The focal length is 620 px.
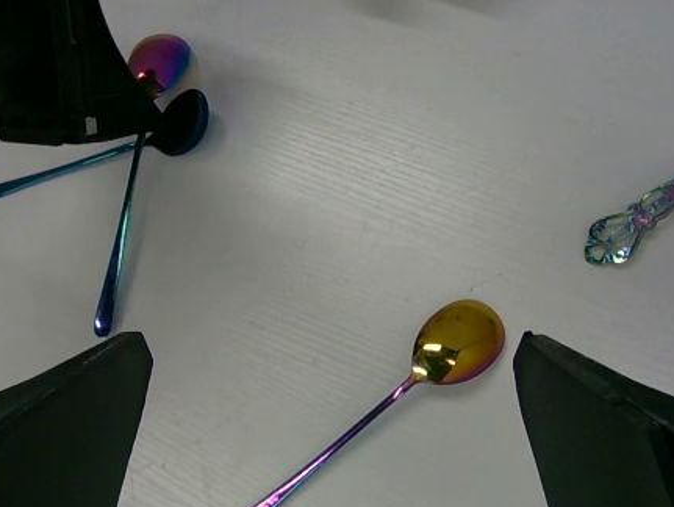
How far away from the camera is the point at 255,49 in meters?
0.405

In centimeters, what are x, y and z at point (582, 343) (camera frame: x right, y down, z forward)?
(12.8, 4.7, 32.2)

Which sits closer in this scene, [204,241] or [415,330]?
[415,330]

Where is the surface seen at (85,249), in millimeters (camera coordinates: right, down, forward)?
(-169, -3, 409)

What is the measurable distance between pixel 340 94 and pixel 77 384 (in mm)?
304

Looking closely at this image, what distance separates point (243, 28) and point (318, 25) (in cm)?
5.2

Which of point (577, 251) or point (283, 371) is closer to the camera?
point (577, 251)

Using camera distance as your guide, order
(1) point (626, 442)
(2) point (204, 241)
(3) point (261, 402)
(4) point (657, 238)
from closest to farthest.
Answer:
1. (1) point (626, 442)
2. (4) point (657, 238)
3. (3) point (261, 402)
4. (2) point (204, 241)

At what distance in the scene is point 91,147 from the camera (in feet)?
1.389

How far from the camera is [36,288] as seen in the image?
1.355ft

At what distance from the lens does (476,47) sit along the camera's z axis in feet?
1.205

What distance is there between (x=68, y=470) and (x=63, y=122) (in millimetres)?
238

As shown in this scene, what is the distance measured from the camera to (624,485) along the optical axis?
92 millimetres

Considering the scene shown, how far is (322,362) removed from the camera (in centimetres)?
35.4

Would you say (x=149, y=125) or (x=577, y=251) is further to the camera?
(x=149, y=125)

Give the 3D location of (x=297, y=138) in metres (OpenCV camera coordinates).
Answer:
(-0.024, -0.072, 0.385)

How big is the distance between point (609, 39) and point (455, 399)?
0.219 m

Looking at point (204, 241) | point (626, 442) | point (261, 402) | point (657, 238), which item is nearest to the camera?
point (626, 442)

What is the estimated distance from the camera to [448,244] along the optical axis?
34.9 centimetres

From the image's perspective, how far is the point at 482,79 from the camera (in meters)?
0.363

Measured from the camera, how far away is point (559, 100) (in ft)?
1.145

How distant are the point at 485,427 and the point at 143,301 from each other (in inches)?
8.72

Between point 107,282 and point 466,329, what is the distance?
0.756 ft
